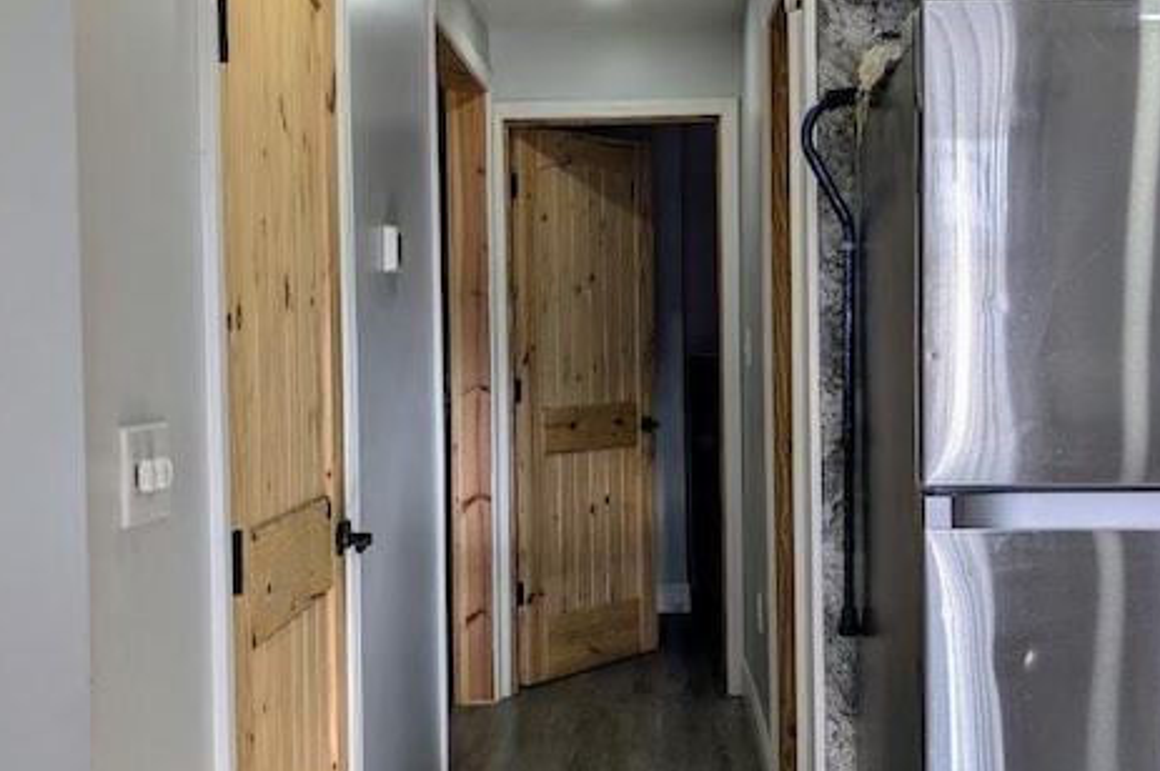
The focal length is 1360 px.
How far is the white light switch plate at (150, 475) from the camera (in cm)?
164.4
